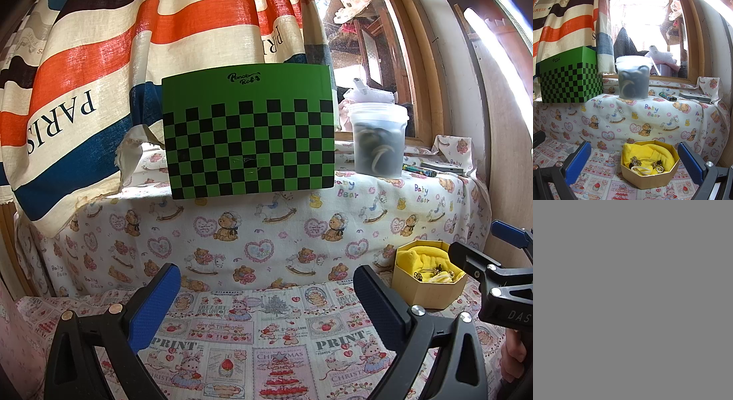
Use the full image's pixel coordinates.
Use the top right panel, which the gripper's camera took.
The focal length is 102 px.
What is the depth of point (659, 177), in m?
0.14
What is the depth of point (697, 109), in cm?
22.0
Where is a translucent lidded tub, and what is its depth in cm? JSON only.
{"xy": [634, 77], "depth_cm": 22.6}
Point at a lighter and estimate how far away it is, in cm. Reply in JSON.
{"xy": [668, 96], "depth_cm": 24.7}
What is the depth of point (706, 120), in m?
0.21
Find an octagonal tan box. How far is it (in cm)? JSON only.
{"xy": [650, 177], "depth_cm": 14.1}
